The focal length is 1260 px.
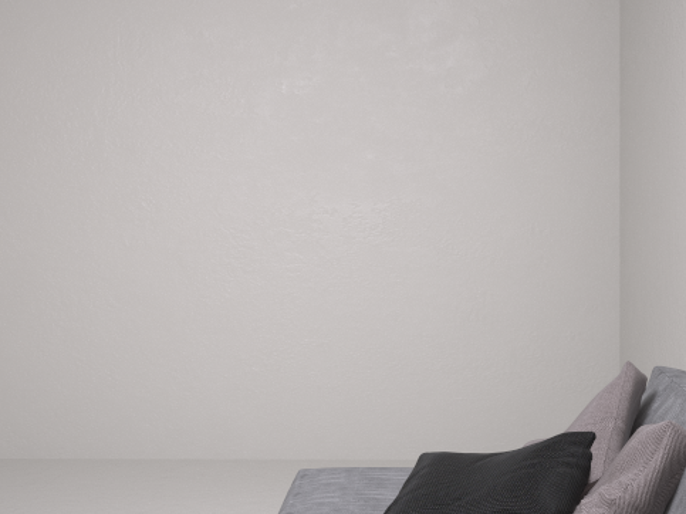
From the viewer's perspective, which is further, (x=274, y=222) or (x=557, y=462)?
(x=274, y=222)

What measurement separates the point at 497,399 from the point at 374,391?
0.62 m

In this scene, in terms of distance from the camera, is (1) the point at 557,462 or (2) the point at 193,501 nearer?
(1) the point at 557,462

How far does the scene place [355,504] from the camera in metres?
2.80

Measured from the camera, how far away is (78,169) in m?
6.50

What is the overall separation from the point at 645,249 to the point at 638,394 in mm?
2621

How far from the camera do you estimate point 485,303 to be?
6283 mm

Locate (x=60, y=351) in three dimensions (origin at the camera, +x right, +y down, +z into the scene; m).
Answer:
(-1.44, 0.49, 6.52)

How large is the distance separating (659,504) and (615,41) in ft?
14.6

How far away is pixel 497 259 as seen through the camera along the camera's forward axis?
628 centimetres

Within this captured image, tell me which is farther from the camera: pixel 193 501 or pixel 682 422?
pixel 193 501

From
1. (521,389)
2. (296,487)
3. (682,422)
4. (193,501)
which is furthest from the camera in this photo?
(521,389)

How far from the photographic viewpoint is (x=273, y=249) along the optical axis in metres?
6.40

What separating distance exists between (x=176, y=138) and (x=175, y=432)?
1.49 metres

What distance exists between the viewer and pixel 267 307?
6.40 metres

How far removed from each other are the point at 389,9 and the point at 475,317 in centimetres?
160

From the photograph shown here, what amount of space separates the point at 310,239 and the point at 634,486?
4354 mm

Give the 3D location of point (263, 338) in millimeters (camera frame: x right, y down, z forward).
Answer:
(-401, 415, 6404)

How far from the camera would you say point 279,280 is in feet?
21.0

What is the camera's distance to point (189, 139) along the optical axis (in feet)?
21.1

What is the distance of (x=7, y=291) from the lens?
6.55 metres

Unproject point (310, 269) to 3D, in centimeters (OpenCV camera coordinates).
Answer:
(-16, 6, 638)

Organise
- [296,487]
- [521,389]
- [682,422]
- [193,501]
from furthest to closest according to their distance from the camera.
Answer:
1. [521,389]
2. [193,501]
3. [296,487]
4. [682,422]
